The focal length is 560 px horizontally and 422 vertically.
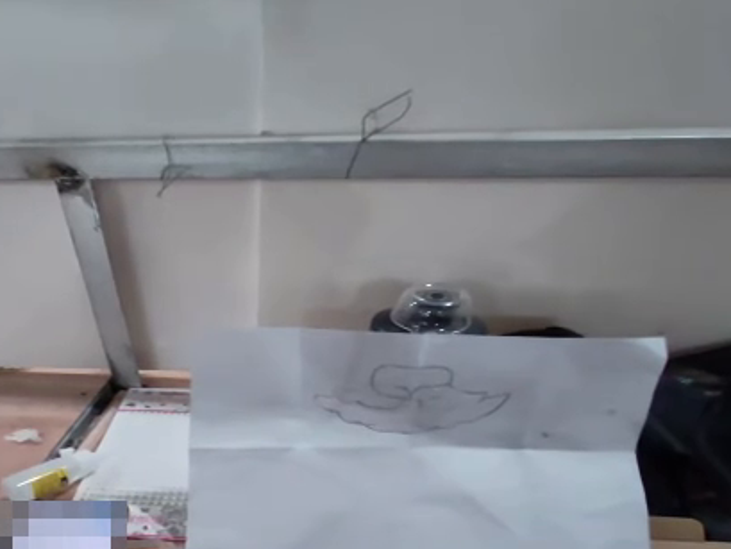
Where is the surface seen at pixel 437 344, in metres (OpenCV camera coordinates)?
(0.044, 0.058, 0.365)

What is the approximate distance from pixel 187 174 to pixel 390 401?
0.26 metres

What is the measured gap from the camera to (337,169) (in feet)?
1.43

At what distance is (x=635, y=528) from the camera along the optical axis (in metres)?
0.36

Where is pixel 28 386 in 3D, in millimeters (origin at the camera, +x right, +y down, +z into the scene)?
(-352, 142, 520)

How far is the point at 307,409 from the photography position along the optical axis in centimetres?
35.9

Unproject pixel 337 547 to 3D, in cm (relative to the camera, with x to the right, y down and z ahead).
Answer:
(-1.2, 23.4, 33.1)

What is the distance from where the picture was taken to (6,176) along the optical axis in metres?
0.42

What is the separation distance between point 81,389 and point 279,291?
0.811ft

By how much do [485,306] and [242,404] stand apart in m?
0.25

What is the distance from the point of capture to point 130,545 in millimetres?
316

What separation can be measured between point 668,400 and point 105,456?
448mm

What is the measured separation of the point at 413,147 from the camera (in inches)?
17.09

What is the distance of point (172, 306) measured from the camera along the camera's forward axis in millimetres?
505

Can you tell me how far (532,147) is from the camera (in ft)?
1.47

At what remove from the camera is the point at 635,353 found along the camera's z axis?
1.292 ft

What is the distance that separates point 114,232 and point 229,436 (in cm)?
26.7
